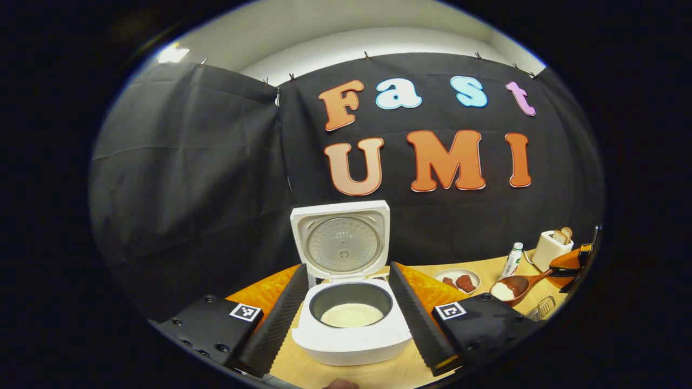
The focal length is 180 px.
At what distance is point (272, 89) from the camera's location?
0.924m

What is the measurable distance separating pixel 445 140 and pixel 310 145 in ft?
2.374

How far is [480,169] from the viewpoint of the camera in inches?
22.95

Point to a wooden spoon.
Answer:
(521, 285)

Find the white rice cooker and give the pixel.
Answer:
(354, 337)

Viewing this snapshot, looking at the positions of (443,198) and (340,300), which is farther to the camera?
(443,198)

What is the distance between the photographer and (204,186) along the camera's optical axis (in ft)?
1.649

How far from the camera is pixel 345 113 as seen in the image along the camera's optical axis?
32.06 inches

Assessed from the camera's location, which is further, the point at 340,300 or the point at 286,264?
the point at 286,264

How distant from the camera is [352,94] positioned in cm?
78.1

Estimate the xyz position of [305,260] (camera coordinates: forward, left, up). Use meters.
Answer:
(0.429, 0.112, -0.196)

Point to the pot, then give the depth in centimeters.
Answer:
(351, 314), 39.8 centimeters

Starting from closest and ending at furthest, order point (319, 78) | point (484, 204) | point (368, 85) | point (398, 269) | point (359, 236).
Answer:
point (398, 269) → point (359, 236) → point (484, 204) → point (368, 85) → point (319, 78)

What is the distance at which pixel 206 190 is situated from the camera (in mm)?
512

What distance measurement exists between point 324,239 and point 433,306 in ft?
1.198

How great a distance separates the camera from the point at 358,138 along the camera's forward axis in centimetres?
80.7

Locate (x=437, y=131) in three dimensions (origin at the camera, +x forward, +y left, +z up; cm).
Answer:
(64.3, -39.9, 32.9)

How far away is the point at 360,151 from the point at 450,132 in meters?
0.445

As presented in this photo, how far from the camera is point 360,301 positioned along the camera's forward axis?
453mm

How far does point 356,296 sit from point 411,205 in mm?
501
